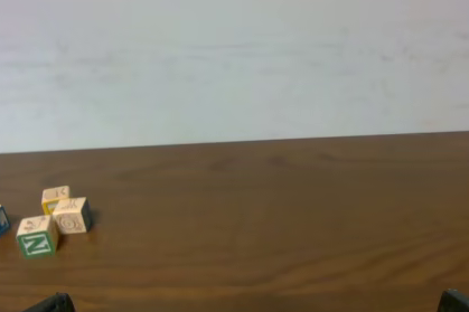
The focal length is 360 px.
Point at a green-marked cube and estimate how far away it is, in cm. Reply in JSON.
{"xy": [36, 236], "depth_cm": 36.1}
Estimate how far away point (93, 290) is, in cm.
33.1
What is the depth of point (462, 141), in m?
0.61
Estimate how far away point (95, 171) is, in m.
0.53
